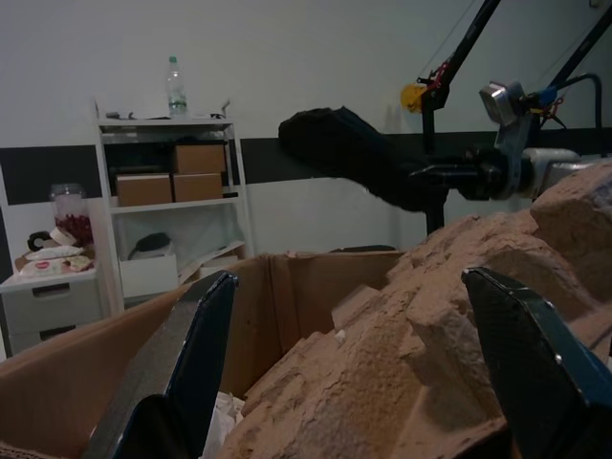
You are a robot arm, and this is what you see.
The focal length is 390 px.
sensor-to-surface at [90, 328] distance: 33.6 cm.
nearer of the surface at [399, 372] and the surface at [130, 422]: The surface at [130, 422].
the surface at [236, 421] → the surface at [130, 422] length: 26.2 cm.
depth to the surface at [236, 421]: 29.3 cm.
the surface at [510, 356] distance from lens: 8.7 cm.
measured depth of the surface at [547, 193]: 20.9 cm.
